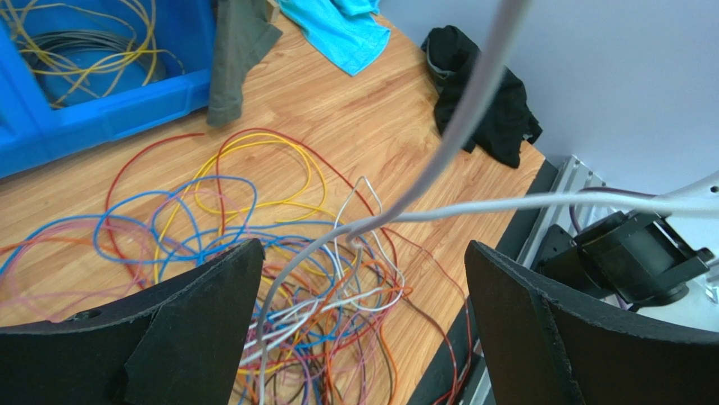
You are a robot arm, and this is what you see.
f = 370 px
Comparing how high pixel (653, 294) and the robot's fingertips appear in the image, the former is lower.
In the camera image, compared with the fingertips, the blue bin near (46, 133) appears higher.
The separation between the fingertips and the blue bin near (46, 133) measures 24.8 centimeters.
